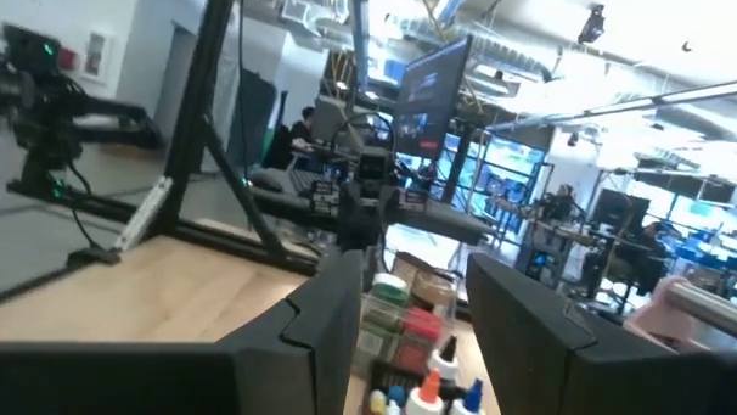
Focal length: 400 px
* **the small bottle at pixel (422,394) distance (gripper tips) (inches):** 10
* **the black basket at pixel (387,376) from fingertips, gripper axes (inches):** 0 left, 11 down, 9 forward
